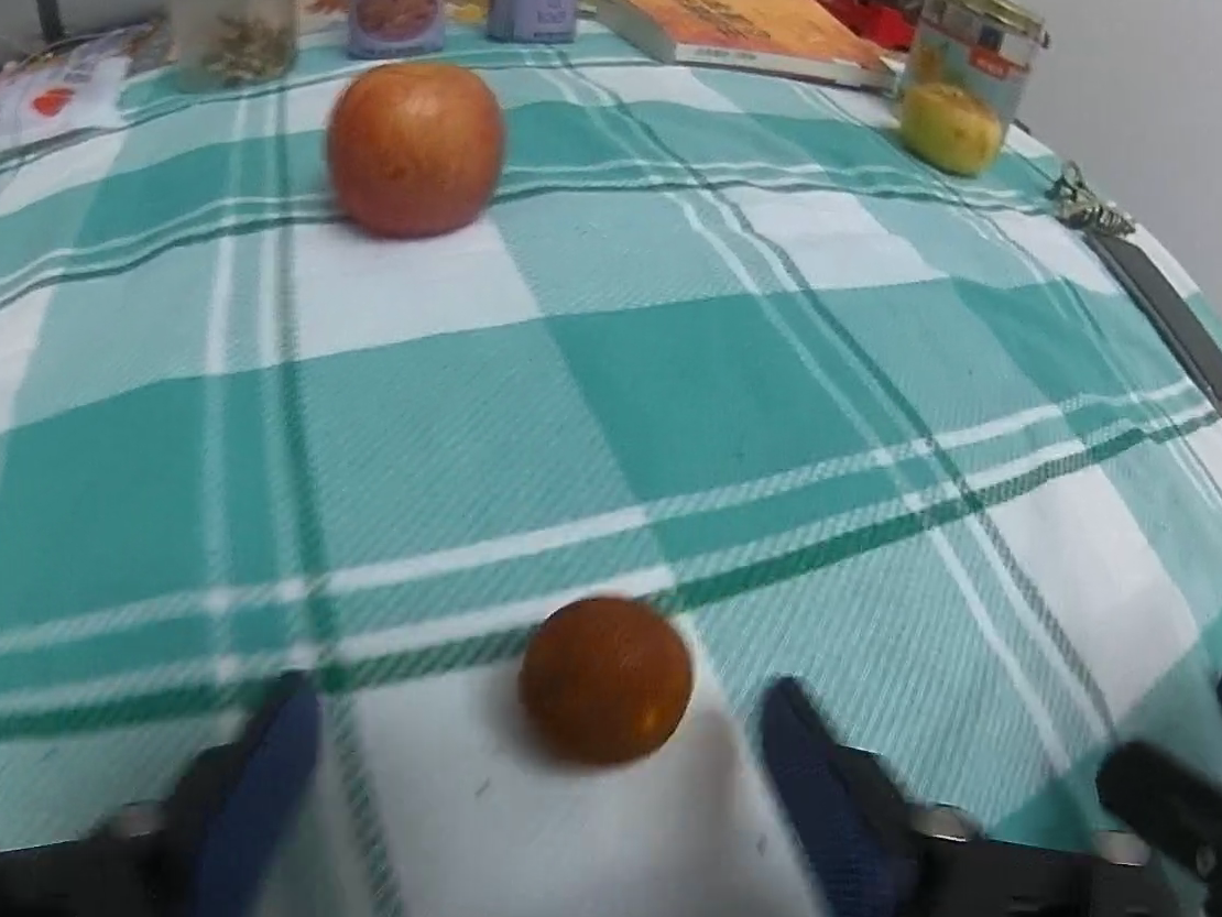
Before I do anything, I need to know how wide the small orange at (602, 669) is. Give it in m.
0.029 m.
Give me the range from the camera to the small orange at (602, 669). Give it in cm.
10.7 cm.
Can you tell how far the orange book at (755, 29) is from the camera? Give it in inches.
15.6 in.
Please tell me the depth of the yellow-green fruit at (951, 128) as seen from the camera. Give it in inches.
11.9 in.
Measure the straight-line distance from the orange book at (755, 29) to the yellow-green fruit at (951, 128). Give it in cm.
18.2 cm.
